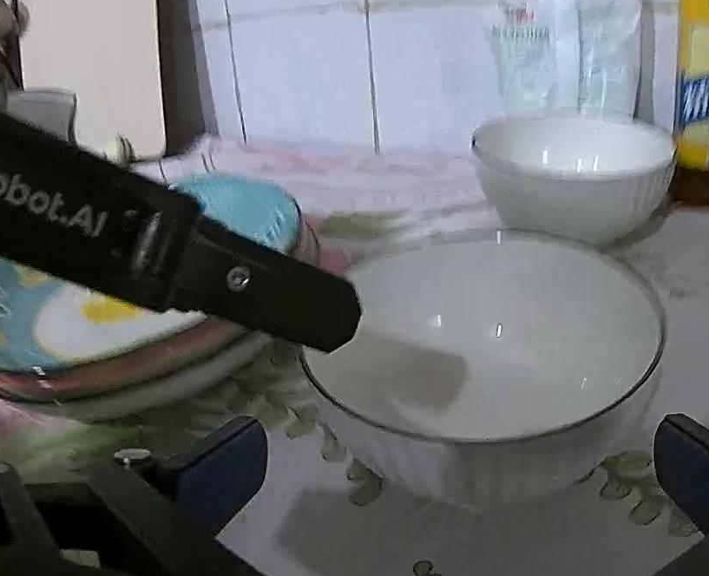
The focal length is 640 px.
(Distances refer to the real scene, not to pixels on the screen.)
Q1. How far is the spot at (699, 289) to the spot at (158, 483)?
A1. 29.7 centimetres.

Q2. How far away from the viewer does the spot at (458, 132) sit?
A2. 52.0 centimetres.

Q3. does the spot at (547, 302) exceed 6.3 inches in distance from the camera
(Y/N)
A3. Y.

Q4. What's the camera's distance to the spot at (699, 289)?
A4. 30.4 centimetres.

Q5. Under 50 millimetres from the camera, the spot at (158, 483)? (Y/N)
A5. N.

